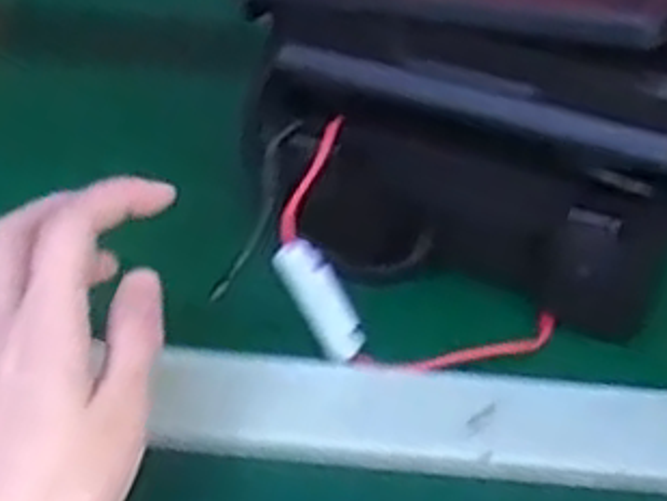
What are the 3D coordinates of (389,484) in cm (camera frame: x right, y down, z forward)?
(2.1, 8.6, 47.7)

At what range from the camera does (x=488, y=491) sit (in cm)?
47.9

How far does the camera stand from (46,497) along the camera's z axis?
0.396 meters

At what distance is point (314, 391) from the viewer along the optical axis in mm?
505

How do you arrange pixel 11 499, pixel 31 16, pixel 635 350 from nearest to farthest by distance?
pixel 11 499, pixel 635 350, pixel 31 16

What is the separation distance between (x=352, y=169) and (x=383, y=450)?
11.9cm

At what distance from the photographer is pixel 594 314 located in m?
0.510

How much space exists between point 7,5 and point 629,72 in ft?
1.958

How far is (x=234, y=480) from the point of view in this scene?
473 mm

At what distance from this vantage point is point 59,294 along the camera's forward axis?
16.70 inches

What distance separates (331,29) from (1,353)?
17.7 cm

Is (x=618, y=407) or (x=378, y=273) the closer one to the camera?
(x=618, y=407)

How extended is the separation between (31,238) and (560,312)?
0.703 feet

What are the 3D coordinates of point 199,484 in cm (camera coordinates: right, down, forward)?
(-4.8, 8.4, 47.0)

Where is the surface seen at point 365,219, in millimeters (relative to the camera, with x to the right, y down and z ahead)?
(14, -13, 544)

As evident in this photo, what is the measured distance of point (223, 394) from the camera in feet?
1.626

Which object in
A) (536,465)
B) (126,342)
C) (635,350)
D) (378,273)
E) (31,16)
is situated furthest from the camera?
(31,16)

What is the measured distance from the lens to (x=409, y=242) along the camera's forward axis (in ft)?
1.790

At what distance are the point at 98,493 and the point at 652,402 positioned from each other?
0.226 metres

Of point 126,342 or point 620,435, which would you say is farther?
point 620,435

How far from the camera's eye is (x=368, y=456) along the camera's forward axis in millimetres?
481

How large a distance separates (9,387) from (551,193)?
22.0 cm
